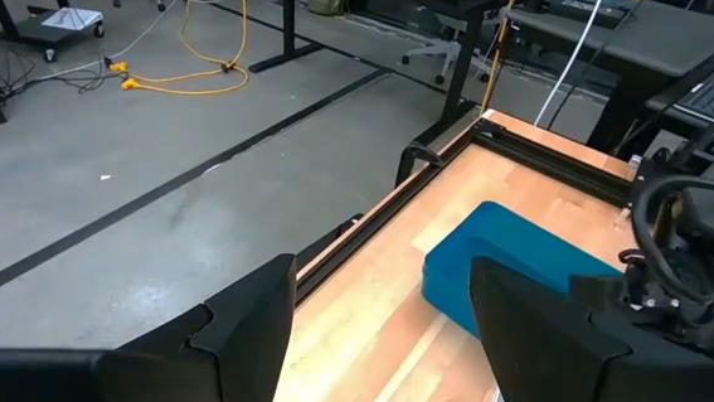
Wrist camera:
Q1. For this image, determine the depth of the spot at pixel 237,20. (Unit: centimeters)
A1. 357.1

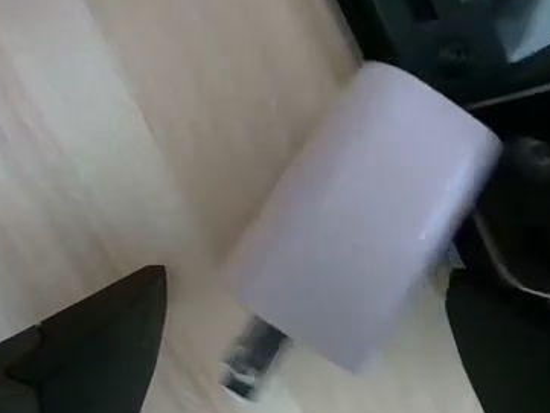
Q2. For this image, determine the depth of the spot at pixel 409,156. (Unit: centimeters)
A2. 9.1

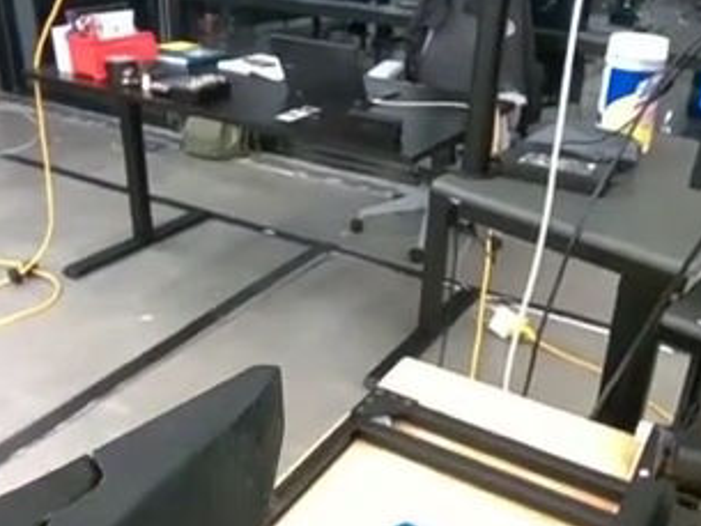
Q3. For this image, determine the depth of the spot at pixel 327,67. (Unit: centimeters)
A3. 233.3

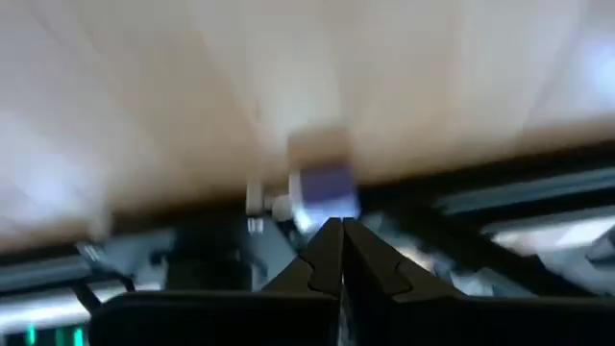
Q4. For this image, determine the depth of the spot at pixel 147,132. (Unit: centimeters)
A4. 15.1

